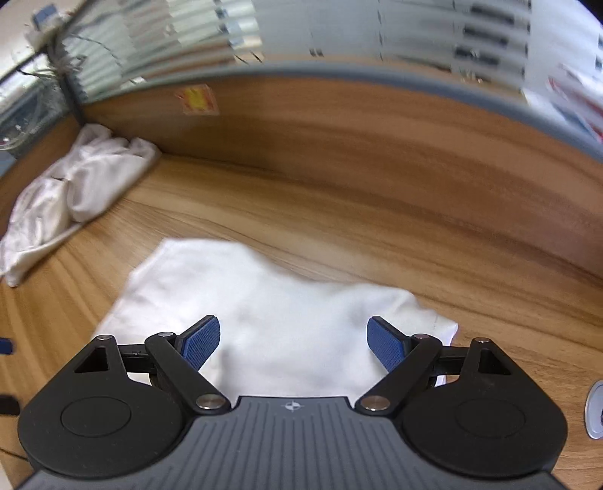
Operator: Kindly provide the distance between the surface at column 125, row 190 and the surface at column 173, row 228.
A: 9.5 cm B: 16.6 cm
Robot: B
Operator: Which one is closer to the lens, the surface at column 133, row 364 or the surface at column 173, row 228, in this image?
A: the surface at column 133, row 364 B: the surface at column 173, row 228
Robot: A
Operator: How far is the surface at column 470, row 239 from where the picture was taken?
A: 23.7 cm B: 45.7 cm
Robot: A
Operator: What is the direct line distance between the surface at column 202, row 124 and the surface at column 470, row 239?
A: 77.8 cm B: 169.9 cm C: 16.3 cm D: 35.7 cm
Robot: D
Operator: For this image, is the surface at column 125, row 190 less than 20 cm away from the camera?
A: No B: Yes
Robot: A
